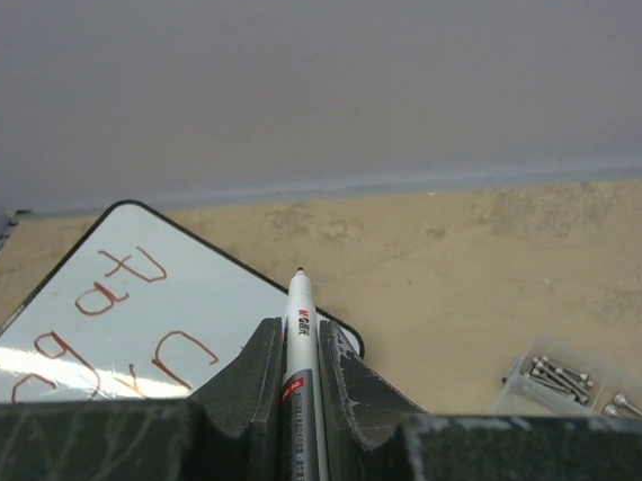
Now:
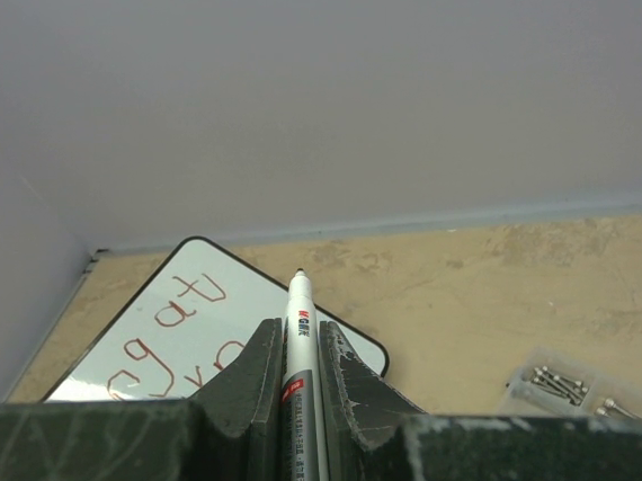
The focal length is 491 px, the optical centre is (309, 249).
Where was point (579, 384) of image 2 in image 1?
[584, 378]
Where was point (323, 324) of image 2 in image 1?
on the gripper
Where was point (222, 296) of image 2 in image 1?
[161, 275]
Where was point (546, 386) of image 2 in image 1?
[547, 380]
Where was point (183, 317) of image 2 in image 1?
[111, 302]
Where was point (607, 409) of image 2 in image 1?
[617, 407]
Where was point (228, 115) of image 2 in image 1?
[167, 48]
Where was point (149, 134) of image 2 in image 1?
[68, 71]
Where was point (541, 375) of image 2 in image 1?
[540, 367]
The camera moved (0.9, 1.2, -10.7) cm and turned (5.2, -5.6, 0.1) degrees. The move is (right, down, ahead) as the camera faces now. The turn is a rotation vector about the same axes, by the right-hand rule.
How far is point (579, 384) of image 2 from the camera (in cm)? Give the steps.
Match in image 1: (584, 378)
Lens distortion: small
Without the rotation = (584, 378) rotated by (-5.2, 5.6, -0.1) degrees = (661, 437)
Disparity in x = 661 - 579 = 82 px
Pixels from centre = 661 - 309 = 352 px
Depth = (focal length * move right - pixels from centre * move ahead) / disparity = (491 * 0.9 - 352 * (-10.7)) / 82 = (441.9 - (-3766.4)) / 82 = 4208.3 / 82 = 51.3 cm
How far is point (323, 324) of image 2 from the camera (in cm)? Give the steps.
Match in image 1: it moves with the camera, so can't triangulate
Depth: about 13.6 cm
